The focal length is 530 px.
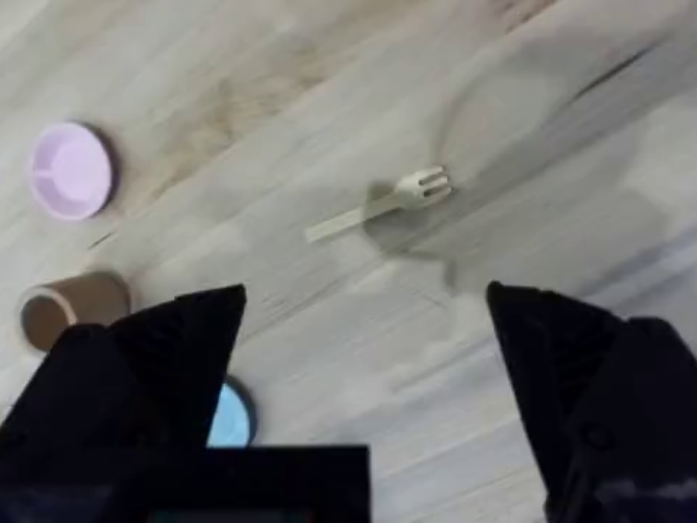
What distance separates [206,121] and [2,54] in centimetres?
19.7

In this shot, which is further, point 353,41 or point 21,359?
point 21,359

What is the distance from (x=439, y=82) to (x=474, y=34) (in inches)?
1.48

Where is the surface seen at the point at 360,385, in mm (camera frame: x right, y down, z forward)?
(10, 96, 411)

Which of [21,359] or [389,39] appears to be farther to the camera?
[21,359]

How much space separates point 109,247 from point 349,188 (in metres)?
0.214

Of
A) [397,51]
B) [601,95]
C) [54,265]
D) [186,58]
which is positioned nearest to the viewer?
[601,95]

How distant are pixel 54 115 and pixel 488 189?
35.7 centimetres

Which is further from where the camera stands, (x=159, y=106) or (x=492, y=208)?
(x=159, y=106)

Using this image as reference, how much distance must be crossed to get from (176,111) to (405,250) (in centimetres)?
20.9

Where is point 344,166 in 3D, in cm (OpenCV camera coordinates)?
(-0.3, -7.0, 38.8)

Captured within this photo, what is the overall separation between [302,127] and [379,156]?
0.062m

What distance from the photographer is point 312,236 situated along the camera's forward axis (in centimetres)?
39.7

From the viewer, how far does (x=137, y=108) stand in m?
0.424

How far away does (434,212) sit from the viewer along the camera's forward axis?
376 mm

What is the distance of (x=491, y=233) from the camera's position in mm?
368

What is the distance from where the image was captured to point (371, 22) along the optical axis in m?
0.367

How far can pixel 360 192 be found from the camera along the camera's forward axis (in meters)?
0.387

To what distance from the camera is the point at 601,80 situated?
13.21 inches

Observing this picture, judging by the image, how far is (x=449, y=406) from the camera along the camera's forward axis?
396 millimetres

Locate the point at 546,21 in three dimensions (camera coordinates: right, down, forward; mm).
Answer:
(128, -156, 339)

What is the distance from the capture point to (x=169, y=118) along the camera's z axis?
418 millimetres

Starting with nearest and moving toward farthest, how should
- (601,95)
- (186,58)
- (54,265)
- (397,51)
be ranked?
(601,95), (397,51), (186,58), (54,265)
